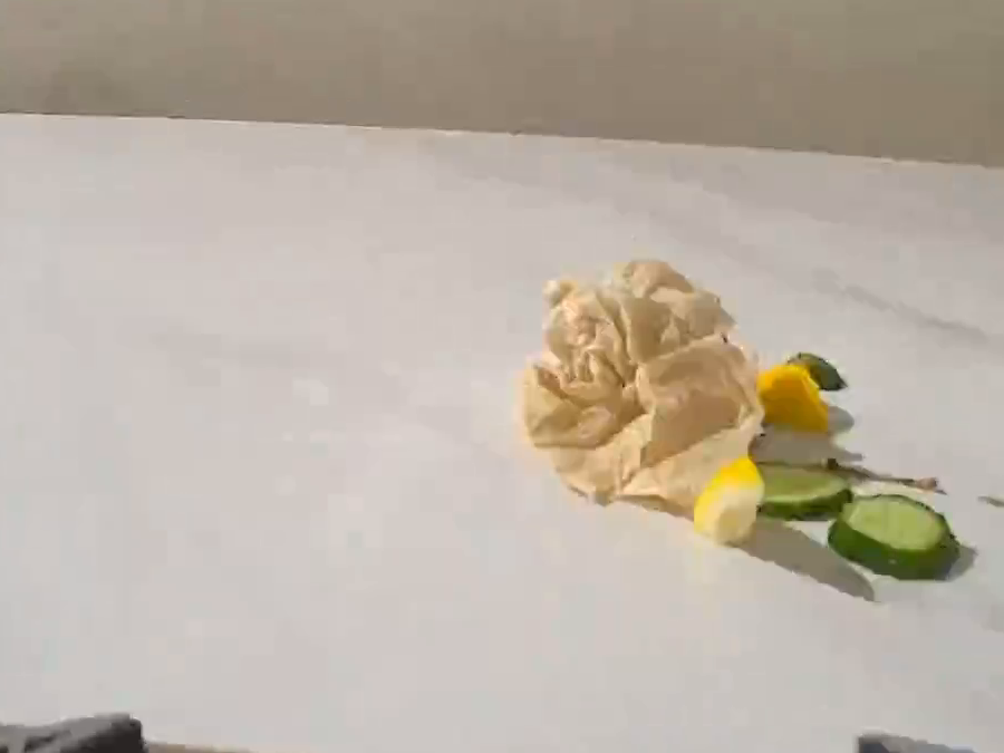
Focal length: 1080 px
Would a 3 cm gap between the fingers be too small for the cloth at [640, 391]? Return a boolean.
True
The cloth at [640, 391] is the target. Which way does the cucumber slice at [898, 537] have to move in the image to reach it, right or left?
Left.
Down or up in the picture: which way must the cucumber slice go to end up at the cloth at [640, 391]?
Up.
